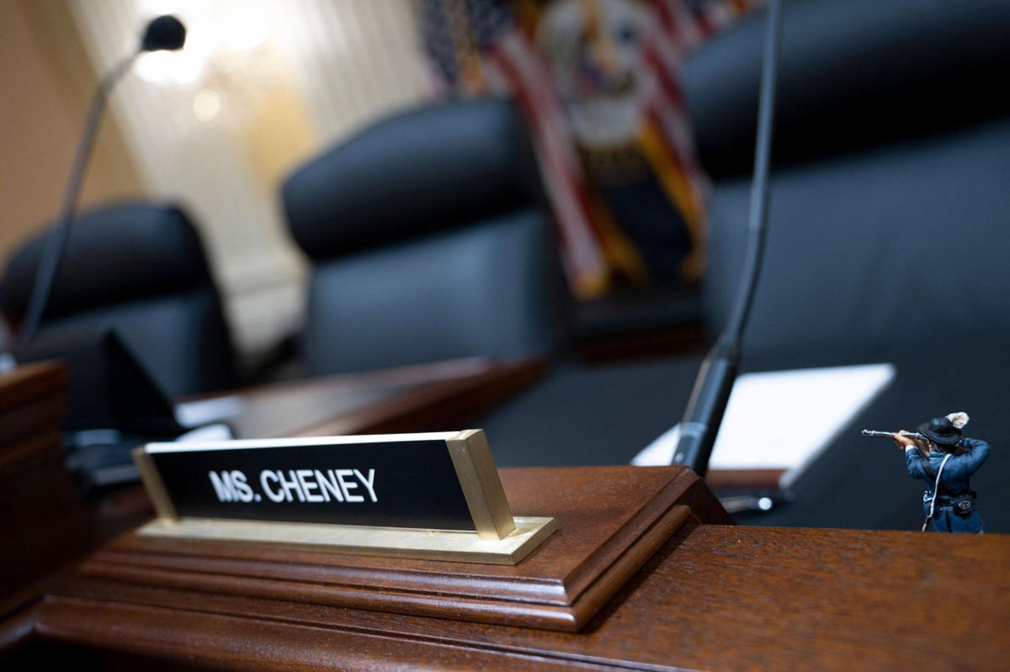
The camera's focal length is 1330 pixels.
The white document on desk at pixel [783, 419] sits 1257mm from the camera.
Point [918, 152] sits 1739mm from the camera.
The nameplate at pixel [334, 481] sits 899mm from the camera.
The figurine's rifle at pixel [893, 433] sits 804mm from the camera.
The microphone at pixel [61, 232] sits 1863mm from the camera.
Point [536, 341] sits 2172mm from the camera.
